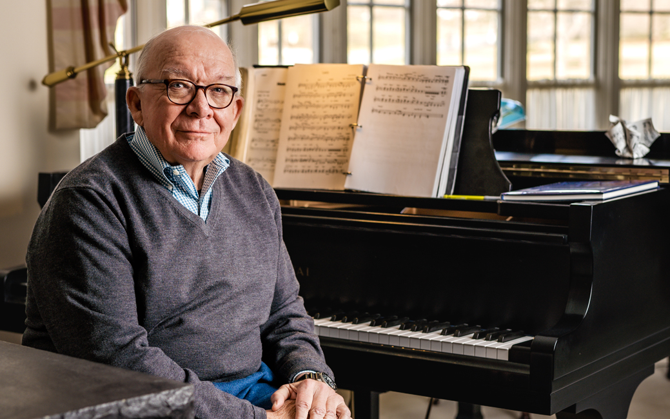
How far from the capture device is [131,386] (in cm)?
51

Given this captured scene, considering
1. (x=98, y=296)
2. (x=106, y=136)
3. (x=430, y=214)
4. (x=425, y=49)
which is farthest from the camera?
(x=425, y=49)

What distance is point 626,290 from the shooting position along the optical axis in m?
1.87

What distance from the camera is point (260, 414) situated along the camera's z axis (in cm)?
136

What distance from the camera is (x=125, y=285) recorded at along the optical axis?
4.18ft

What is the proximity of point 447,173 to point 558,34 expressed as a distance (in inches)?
242

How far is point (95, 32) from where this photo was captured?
120 inches

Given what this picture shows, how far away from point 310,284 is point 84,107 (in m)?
1.40

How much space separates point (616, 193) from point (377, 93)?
71cm

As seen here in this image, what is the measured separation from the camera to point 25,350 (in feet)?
2.03

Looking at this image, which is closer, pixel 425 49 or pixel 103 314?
pixel 103 314

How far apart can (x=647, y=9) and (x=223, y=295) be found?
25.6 feet

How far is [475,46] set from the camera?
7203 mm

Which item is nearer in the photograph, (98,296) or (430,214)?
(98,296)

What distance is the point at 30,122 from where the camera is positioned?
280 cm

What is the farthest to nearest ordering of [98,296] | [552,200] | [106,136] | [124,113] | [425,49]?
1. [425,49]
2. [106,136]
3. [124,113]
4. [552,200]
5. [98,296]

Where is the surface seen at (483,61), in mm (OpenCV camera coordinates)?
(1454, -1445, 7289)

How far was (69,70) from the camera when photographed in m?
2.61

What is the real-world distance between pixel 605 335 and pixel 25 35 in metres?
2.25

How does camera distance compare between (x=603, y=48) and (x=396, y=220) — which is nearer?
(x=396, y=220)

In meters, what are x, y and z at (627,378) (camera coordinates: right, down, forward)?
(0.74, 0.43, 1.90)

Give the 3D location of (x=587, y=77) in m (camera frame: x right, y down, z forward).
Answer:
(2.66, -1.40, 7.87)

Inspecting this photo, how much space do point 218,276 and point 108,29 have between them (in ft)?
6.66
